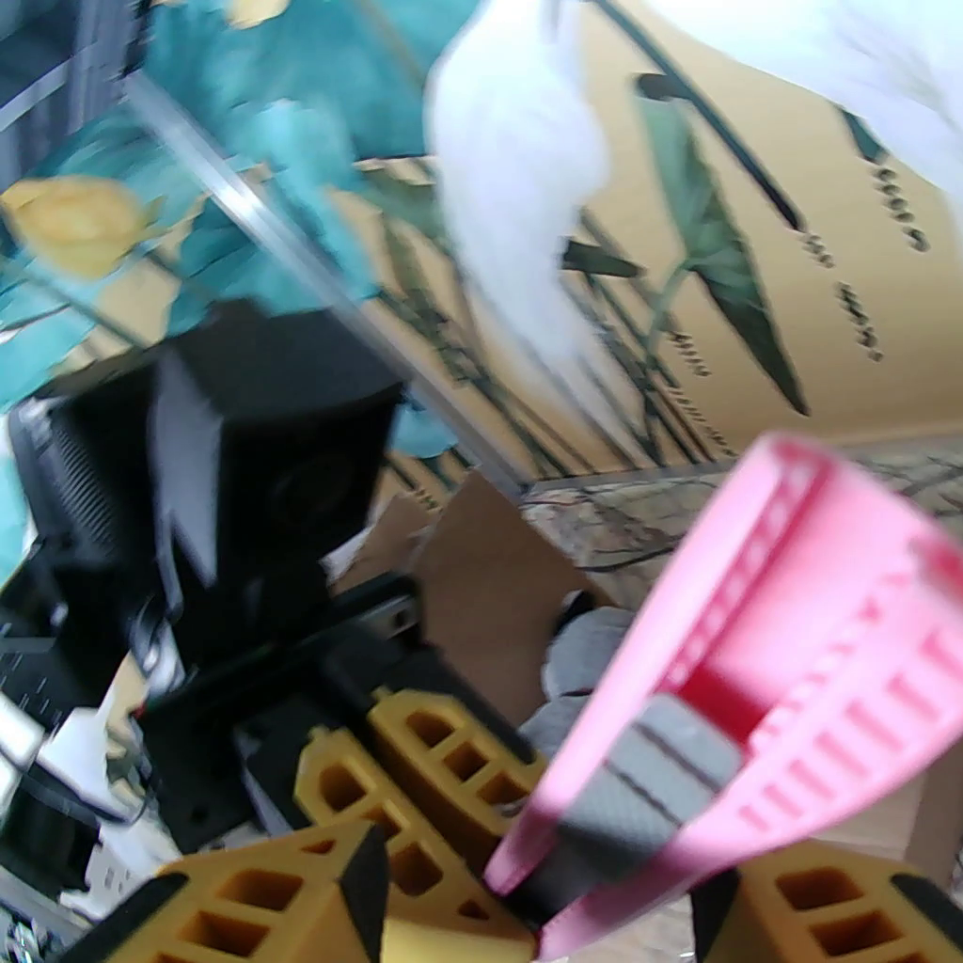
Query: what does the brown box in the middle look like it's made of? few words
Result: Cardboard
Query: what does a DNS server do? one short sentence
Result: It translates domain names into IP addresses so computers can find each other on a network.
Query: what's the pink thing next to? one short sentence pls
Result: The pink object is next to the yellow gripper fingers of a black robot arm.
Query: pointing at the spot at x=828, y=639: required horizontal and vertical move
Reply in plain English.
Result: Translate 2.5 cm right and 4.6 cm up.
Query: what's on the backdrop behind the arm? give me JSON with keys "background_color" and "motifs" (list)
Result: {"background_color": "tan", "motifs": ["white birds", "leaves", "plant stems"]}
